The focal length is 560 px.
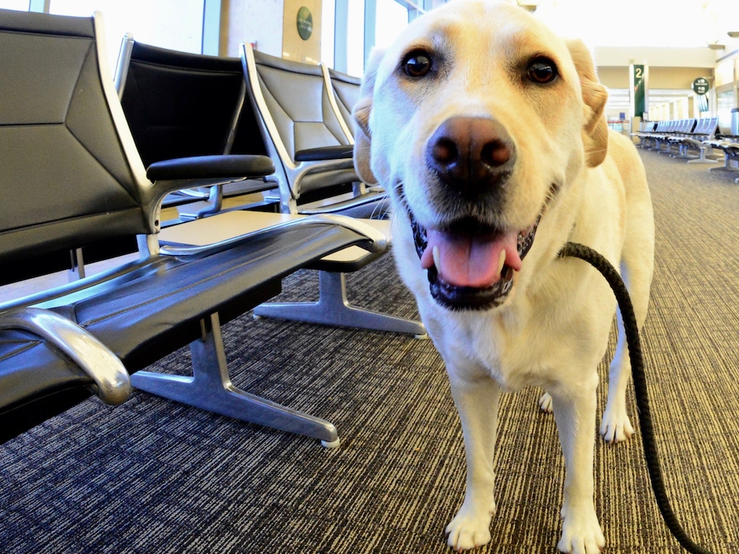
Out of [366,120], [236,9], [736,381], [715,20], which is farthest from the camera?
[715,20]

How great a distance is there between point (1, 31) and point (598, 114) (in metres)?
1.66

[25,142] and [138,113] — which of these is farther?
[138,113]

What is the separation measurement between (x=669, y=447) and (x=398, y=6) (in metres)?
12.0

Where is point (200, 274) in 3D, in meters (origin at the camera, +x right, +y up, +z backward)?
(-0.39, 0.01, -1.29)

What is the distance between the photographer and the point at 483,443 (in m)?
1.25

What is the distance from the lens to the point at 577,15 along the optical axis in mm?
28154

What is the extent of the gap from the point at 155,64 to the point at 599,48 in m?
31.4

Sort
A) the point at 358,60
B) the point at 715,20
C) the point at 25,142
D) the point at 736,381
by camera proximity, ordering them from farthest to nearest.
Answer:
the point at 715,20 > the point at 358,60 > the point at 736,381 > the point at 25,142

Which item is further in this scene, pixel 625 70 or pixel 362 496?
pixel 625 70

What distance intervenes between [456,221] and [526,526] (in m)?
0.82

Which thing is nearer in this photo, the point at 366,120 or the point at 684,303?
the point at 366,120

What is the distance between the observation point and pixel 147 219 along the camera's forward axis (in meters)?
1.80

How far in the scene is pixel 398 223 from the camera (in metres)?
1.10

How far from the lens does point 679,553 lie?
3.97 feet

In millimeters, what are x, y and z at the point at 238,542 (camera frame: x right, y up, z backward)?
(-300, -608, -1269)

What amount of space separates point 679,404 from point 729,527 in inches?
23.7

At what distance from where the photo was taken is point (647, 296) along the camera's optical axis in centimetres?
166

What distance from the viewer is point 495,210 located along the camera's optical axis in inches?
32.8

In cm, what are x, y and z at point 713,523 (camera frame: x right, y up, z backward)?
(78, -56, -129)

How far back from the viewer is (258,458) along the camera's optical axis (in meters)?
1.60

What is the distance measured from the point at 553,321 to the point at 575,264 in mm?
113

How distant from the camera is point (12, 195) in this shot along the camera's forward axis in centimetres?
151
